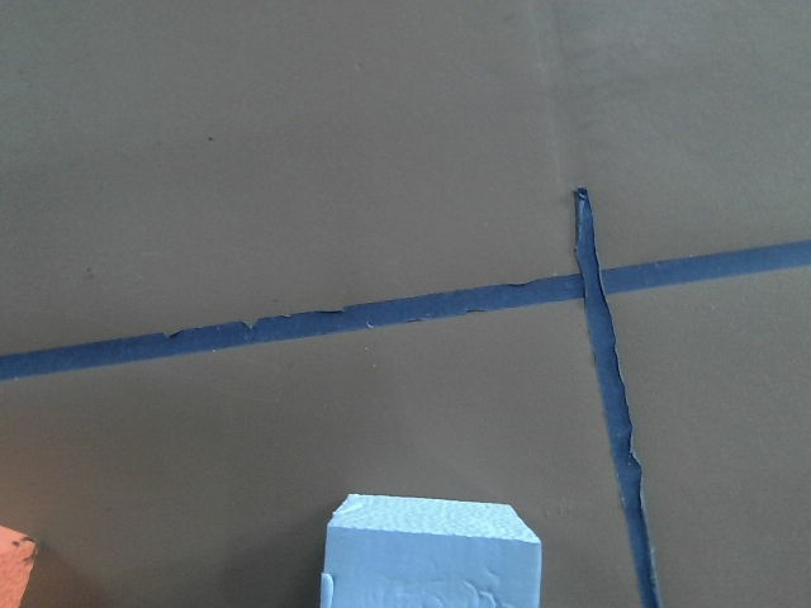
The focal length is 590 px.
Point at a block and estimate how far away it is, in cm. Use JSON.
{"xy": [398, 551], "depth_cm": 15.9}
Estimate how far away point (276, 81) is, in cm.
24.4
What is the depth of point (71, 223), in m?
0.24
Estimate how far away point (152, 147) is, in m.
0.24
